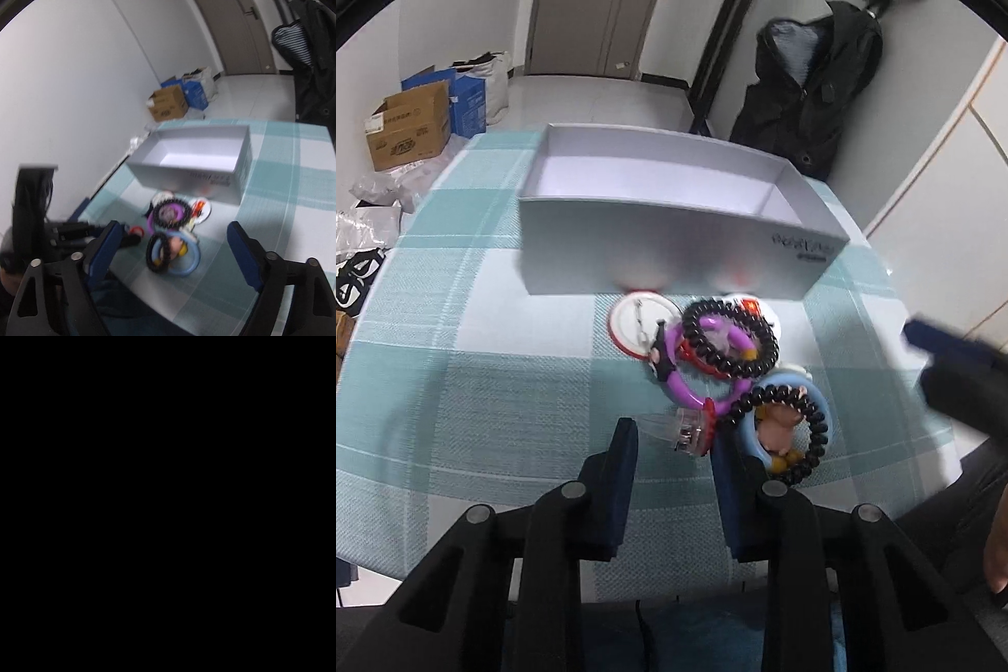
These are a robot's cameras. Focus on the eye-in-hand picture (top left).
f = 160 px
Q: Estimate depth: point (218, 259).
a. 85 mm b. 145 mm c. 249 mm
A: b
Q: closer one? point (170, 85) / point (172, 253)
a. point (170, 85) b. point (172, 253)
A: b
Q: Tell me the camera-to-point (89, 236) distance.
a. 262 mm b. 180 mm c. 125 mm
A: b
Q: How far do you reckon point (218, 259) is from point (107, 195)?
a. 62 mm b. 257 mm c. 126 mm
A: b
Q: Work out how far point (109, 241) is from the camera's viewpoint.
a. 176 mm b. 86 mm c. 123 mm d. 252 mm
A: b
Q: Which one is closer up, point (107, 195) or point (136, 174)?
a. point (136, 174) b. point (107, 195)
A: a
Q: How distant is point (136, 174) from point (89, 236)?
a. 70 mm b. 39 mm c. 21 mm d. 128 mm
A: d
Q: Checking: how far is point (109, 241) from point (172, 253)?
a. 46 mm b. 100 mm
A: b
